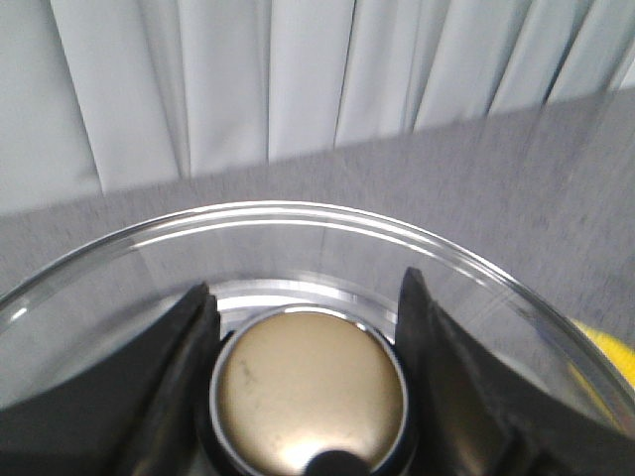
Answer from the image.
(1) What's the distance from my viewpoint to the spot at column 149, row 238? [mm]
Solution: 177
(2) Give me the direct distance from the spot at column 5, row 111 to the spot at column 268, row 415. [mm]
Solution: 440
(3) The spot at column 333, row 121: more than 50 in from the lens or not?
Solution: no
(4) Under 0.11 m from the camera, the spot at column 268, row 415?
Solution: yes
